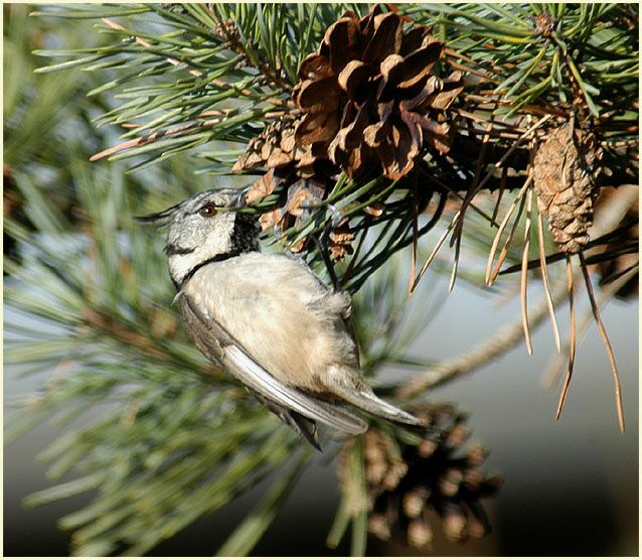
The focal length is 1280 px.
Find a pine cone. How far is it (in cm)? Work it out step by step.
Location: (373, 96)
Edges: (339, 166), (416, 25)
Span in the image = √((416 - 339)² + (166 - 25)²) = 161 px
True span ≈ 3.7 cm
Distance = focal length · true span / span in the image = 1280 · 3.7 / 161 = 29.4 cm
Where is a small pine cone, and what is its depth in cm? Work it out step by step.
Location: (427, 479)
Edges: (340, 475), (497, 477)
Span in the image = √((497 - 340)² + (477 - 475)²) = 157 px
True span ≈ 5.1 cm
Distance = focal length · true span / span in the image = 1280 · 5.1 / 157 = 41.6 cm
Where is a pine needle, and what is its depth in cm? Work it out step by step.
Location: (604, 337)
Edges: (582, 253), (622, 432)
Span in the image = √((622 - 582)² + (432 - 253)²) = 183 px
True span ≈ 4.4 cm
Distance = focal length · true span / span in the image = 1280 · 4.4 / 183 = 30.8 cm
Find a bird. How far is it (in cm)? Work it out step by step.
Location: (267, 317)
Edges: (172, 206), (363, 430)
Span in the image = √((363 - 172)² + (430 - 206)²) = 294 px
True span ≈ 9.2 cm
Distance = focal length · true span / span in the image = 1280 · 9.2 / 294 = 40.1 cm
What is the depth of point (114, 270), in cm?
40.0
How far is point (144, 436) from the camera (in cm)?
39.6
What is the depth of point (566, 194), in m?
0.296
